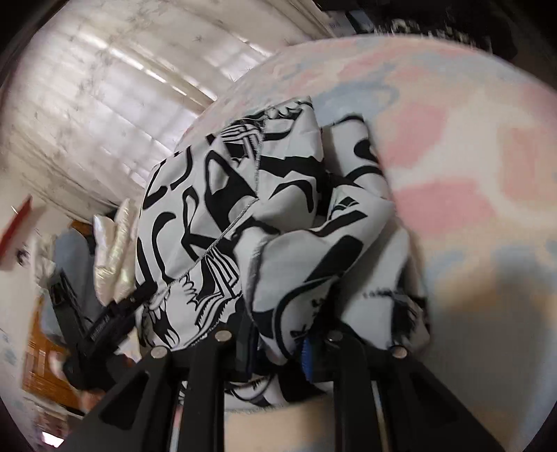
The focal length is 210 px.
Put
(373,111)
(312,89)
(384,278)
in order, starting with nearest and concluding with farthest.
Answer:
(384,278)
(373,111)
(312,89)

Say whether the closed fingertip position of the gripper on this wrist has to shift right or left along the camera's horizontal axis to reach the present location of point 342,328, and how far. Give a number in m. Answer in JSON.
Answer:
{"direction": "right", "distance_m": 0.025}

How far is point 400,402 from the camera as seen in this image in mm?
42

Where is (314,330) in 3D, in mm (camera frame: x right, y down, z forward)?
(14, 36, 80)

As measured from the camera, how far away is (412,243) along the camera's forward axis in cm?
9.6

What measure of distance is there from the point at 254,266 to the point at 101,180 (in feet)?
5.469

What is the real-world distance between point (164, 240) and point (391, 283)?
0.195 meters

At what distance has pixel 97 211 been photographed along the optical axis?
124.9cm

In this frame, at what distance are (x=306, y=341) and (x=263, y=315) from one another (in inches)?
0.80

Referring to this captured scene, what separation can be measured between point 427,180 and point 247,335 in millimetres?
126

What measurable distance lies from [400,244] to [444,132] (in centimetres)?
9.7

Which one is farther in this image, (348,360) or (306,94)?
(306,94)

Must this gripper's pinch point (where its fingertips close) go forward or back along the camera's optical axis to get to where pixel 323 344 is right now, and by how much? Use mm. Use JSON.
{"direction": "back", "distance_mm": 56}

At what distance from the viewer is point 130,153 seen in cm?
111.6

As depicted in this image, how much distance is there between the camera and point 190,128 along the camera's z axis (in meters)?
1.032

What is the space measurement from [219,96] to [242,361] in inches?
51.98

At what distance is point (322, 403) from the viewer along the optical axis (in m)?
0.085

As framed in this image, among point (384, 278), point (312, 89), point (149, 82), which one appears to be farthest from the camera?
point (149, 82)

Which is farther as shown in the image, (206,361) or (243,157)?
(243,157)

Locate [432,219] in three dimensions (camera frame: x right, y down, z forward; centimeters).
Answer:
(8.1, -1.1, 9.1)

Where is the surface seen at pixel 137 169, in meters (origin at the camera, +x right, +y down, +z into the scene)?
(-1.012, -0.510, 1.231)

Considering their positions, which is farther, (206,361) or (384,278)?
(384,278)

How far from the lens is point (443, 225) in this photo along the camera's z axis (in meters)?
0.086

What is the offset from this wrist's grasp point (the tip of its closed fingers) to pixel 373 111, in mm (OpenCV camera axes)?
(87, -156, 29)

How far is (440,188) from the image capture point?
0.093 metres

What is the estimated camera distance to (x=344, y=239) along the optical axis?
0.079m

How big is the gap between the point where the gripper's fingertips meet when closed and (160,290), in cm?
14.5
